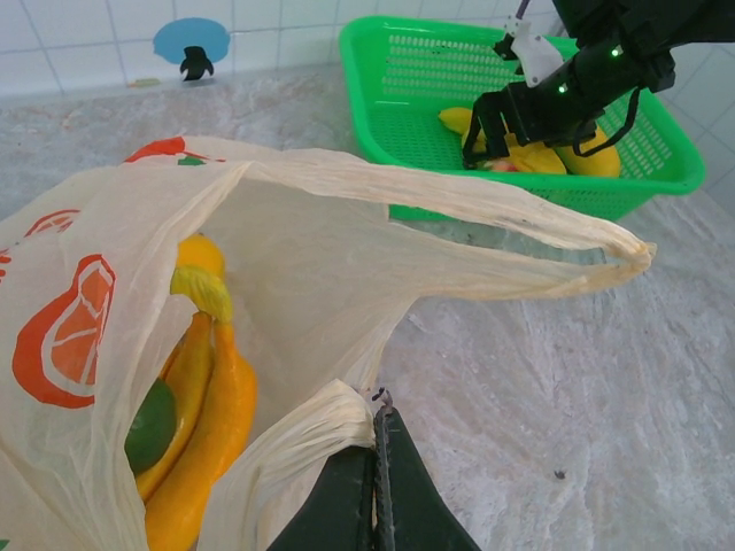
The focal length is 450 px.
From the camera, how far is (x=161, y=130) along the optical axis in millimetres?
488

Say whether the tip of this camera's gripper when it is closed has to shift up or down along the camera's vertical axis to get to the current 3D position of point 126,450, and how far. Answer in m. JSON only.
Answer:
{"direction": "down", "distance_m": 0.060}

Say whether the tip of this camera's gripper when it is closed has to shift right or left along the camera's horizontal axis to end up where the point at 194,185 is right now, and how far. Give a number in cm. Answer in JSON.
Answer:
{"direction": "left", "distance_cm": 8.0}

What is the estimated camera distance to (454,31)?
1.751 feet

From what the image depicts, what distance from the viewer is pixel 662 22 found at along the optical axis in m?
0.317

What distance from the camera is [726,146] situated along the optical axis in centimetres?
64.3

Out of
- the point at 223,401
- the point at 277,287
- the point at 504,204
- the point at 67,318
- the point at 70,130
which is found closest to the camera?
the point at 504,204

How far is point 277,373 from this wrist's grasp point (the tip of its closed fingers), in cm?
26.4

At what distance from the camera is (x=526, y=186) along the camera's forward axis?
0.412 m

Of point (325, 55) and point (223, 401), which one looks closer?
point (223, 401)

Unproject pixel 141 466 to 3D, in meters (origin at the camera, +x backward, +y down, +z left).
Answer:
(-0.251, 0.106, 0.127)

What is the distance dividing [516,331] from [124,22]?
53.0 centimetres

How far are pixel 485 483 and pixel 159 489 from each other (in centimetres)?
22.9

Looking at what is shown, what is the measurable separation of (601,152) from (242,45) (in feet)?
1.517

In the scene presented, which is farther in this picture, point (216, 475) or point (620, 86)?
point (620, 86)

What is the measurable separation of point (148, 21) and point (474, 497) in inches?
22.91

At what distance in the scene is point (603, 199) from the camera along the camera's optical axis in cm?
46.0

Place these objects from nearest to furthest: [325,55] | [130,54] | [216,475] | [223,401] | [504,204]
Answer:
1. [504,204]
2. [216,475]
3. [223,401]
4. [130,54]
5. [325,55]

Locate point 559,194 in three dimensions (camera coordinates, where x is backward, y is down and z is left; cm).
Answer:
(-44.5, -8.3, -19.2)

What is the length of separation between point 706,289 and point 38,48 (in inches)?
30.63

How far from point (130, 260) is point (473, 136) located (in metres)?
0.414

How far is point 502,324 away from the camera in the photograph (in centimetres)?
42.6

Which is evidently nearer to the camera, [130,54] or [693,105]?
[130,54]

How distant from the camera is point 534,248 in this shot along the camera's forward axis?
0.491 meters

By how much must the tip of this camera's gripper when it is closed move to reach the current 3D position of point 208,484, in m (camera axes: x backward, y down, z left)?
(-0.170, 0.090, 0.095)

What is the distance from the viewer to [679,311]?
477 millimetres

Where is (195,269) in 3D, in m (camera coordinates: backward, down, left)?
(-0.272, -0.005, 0.103)
